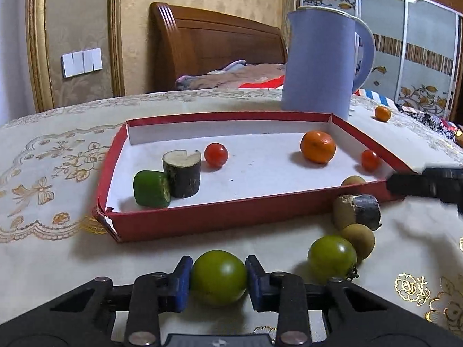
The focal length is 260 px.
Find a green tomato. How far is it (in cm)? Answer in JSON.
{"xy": [218, 276], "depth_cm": 12.9}
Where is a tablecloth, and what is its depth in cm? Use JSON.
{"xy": [31, 264], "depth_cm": 16.2}
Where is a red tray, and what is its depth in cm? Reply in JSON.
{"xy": [221, 212], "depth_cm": 18.8}
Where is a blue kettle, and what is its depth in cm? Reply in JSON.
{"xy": [322, 63], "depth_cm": 41.3}
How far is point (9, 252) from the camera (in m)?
0.168
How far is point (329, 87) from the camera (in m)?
0.432
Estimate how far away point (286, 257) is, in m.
0.183
